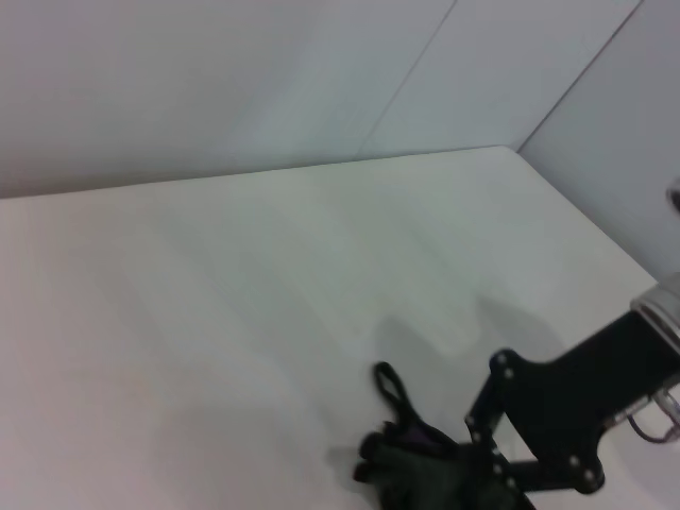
**Camera-wise, pixel (386, 199) or pixel (259, 373), which is closer?**
That's pixel (259, 373).

**What's the range from the camera to pixel (672, 41)?**
About 78.9 centimetres from the camera.

**Estimate depth: pixel (225, 387).**
37.4 centimetres from the camera.

**Find out if pixel (362, 162) is farther than 30 centimetres from the camera
Return a boolean.**
True

**I'm checking: pixel (469, 172) further than 62 centimetres from the camera? Return a boolean.**
True

**what depth is pixel (558, 116) at**
Depth: 89.7 centimetres.

**In three-dimensional space, how far apart are pixel (386, 199) and pixel (672, 41)?**
~44.1 centimetres

